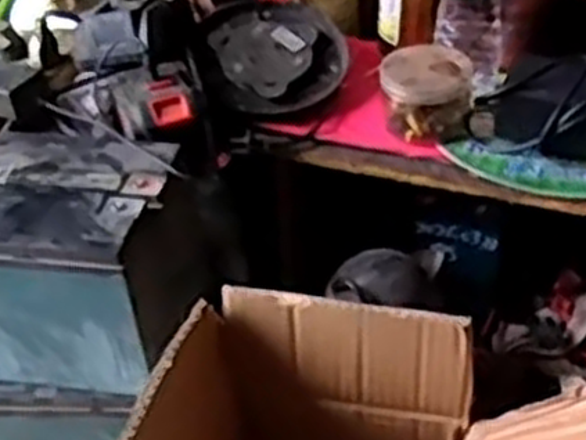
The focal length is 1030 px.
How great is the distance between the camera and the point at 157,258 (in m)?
0.882

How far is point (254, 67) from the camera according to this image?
103.3 centimetres

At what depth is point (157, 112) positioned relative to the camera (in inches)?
36.77

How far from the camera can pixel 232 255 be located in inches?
40.88

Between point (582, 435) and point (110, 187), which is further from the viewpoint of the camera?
point (110, 187)

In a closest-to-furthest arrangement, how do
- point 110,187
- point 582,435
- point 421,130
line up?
point 582,435
point 110,187
point 421,130

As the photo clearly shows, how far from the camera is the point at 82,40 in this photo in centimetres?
102.3

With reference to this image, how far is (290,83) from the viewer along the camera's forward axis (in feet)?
3.368

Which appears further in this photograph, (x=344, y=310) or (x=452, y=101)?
(x=452, y=101)

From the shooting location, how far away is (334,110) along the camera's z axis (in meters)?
1.045

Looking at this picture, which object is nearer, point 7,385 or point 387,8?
point 7,385

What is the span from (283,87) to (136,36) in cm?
15.0

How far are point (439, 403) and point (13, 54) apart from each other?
617 millimetres

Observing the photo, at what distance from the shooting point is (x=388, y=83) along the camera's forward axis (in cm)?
95.1

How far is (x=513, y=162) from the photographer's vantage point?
94.6 centimetres

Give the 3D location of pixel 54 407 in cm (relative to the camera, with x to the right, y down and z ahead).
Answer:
(-21.3, 16.8, 92.2)

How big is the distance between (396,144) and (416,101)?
51mm

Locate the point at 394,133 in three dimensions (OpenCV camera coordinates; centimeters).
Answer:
(9.7, -8.3, 98.4)

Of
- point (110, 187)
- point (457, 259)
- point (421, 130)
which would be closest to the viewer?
point (110, 187)

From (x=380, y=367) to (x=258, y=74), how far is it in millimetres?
448

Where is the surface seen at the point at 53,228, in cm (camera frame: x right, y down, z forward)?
(-19.3, 0.7, 83.2)

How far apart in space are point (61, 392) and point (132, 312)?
0.137 m

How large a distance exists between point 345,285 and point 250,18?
0.328m
